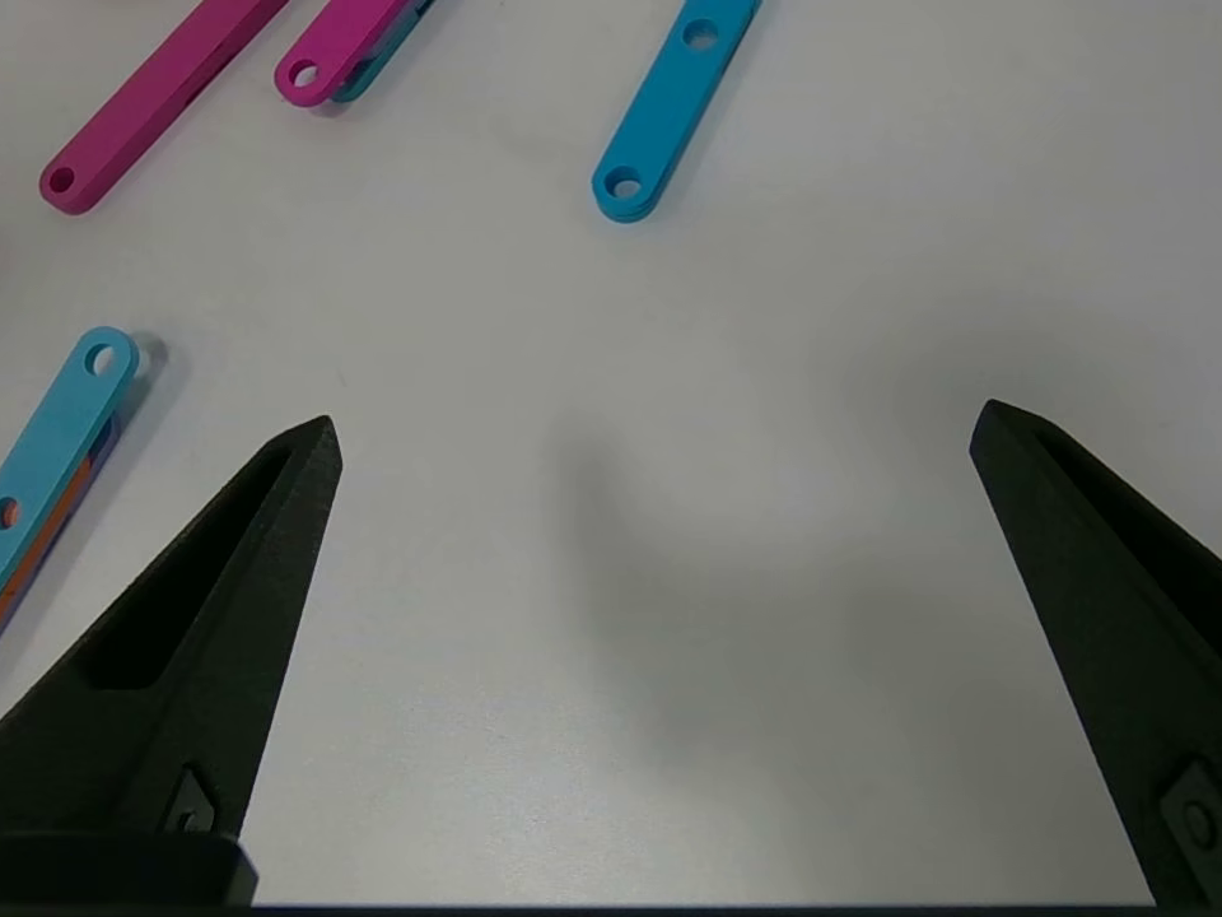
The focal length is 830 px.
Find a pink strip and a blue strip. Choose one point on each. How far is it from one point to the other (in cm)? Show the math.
Pink strip: pixel (69, 173), depth ≈ 26.3 cm
Blue strip: pixel (634, 180), depth ≈ 22.8 cm
Offset across the image ≈ 17.9 cm
Depth offset = 26.3 - 22.8 = 3.5 cm
Total distance = √(offset across the image² + depth offset²) = √(17.9² + 3.5²) = 18.2 cm
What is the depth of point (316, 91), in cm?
24.2
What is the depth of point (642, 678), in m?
0.199
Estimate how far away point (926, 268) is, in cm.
21.2
